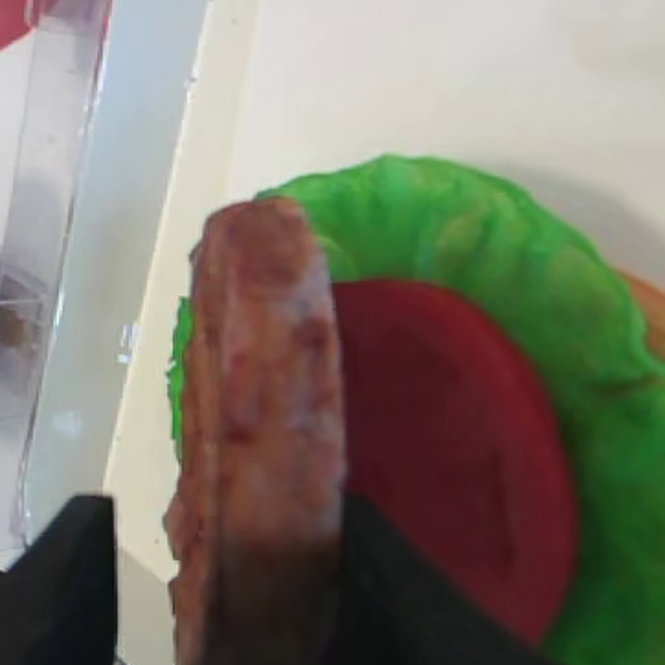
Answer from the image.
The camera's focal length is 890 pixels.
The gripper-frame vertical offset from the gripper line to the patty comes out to 1.3cm up.
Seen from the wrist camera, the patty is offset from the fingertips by 0.5cm to the right.
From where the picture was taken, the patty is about 11.1cm away.
